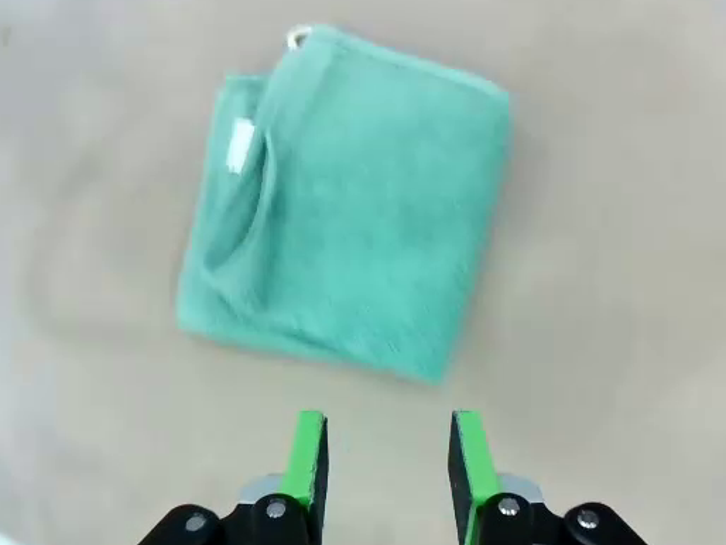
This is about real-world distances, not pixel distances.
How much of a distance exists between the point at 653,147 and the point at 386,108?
17.5 centimetres

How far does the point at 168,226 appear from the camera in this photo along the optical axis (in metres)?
0.335

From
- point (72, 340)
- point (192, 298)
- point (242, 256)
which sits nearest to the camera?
point (242, 256)

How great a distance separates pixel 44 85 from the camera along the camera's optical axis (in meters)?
0.340

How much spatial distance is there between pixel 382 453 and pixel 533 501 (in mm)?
243

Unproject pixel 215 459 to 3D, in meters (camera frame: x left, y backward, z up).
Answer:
(0.109, -0.347, -0.136)

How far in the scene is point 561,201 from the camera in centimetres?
30.2

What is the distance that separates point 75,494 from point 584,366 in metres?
0.424

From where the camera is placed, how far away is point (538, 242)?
0.306 meters

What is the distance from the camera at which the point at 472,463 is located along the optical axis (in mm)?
115

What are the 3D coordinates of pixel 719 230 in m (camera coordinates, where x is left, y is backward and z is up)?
(-0.242, -0.289, 0.032)

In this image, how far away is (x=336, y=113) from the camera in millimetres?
294

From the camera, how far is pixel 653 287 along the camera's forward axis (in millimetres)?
299

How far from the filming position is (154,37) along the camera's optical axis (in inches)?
12.79

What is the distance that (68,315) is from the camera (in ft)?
1.157

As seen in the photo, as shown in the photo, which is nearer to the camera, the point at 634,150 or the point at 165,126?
the point at 634,150

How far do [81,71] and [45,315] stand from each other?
19.4 cm

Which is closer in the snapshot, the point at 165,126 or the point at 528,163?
the point at 528,163

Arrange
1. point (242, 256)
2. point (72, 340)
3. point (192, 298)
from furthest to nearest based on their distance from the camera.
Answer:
1. point (72, 340)
2. point (192, 298)
3. point (242, 256)

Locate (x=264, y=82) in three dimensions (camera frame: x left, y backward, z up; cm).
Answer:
(6.3, -30.9, 12.2)

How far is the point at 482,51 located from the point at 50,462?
47.0 centimetres

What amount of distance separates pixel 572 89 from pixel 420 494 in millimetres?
290

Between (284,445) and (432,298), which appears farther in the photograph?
(284,445)
